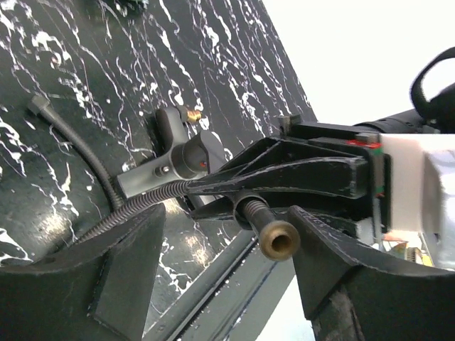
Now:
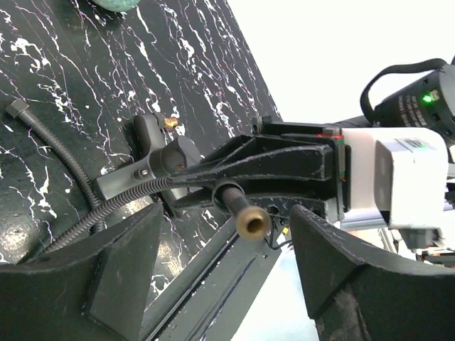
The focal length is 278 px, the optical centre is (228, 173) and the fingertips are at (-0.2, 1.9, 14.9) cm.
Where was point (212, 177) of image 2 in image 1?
[229, 189]
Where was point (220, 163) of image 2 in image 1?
[240, 172]
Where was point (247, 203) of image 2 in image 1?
[271, 218]
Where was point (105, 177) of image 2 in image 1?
[126, 174]
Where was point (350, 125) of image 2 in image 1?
[397, 123]
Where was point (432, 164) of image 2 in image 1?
out of view
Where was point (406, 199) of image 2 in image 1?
out of view
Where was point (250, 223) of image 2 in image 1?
[275, 240]
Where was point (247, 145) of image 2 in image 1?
[271, 150]
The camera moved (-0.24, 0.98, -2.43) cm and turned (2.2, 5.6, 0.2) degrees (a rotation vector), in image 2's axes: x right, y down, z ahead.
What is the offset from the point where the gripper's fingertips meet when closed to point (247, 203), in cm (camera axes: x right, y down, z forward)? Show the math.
In image 1: (271, 218)
Lens distortion: small
Corrected for the turn = (271, 218) rotated by (-2.2, -5.6, -0.2) degrees = (244, 228)
Disparity in y = 228 - 203 = 25 px
Pixels from centre = 228 - 173 = 55 px
Depth = (focal length × move down - pixels from centre × move ahead) / disparity = (278 × 0.98 - 55 × (-2.43)) / 25 = (272.44 - (-133.65)) / 25 = 406.09 / 25 = 16.2 cm
Right of the camera = (x - centre x) × depth / focal length = (247 - 228) × 16.2 / 278 = 1.1 cm
Down from the camera = (y - centre y) × depth / focal length = (203 - 173) × 16.2 / 278 = 1.7 cm
From the fingertips = (right, down, depth) - fingertips = (1.1, 1.7, 16.2) - (-0.2, 1.9, 14.9) = (1.3, -0.2, 1.3) cm
Is that point where the fingertips would close? maybe
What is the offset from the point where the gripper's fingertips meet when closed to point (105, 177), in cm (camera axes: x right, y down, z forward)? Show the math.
In image 1: (126, 174)
Lens distortion: small
Corrected for the turn = (126, 174) rotated by (-2.2, -5.6, -0.2) degrees = (94, 185)
Disparity in x = 94 - 105 = -11 px
Pixels from centre = 94 - 228 = -134 px
Depth = (focal length × move right - pixels from centre × move ahead) / disparity = (278 × (-0.24) - (-134) × (-2.43)) / (-11) = (-66.72 - 325.62) / (-11) = -392.34 / (-11) = 35.7 cm
Right of the camera = (x - centre x) × depth / focal length = (105 - 228) × 35.7 / 278 = -15.8 cm
Down from the camera = (y - centre y) × depth / focal length = (177 - 173) × 35.7 / 278 = 0.5 cm
From the fingertips = (right, down, depth) - fingertips = (-15.8, 0.5, 35.7) - (-0.2, 1.9, 14.9) = (-15.6, -1.4, 20.8) cm
Is that point where the fingertips would close? no
